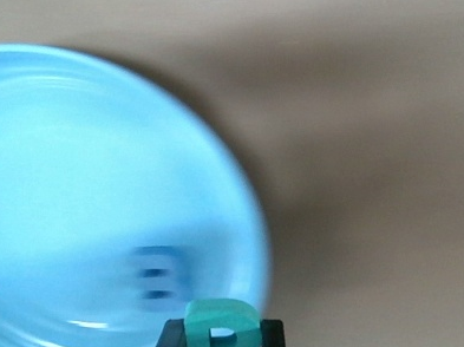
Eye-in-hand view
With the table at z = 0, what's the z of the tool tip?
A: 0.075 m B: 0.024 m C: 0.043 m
A
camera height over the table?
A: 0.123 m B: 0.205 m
B
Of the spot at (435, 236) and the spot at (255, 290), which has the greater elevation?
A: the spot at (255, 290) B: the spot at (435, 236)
A
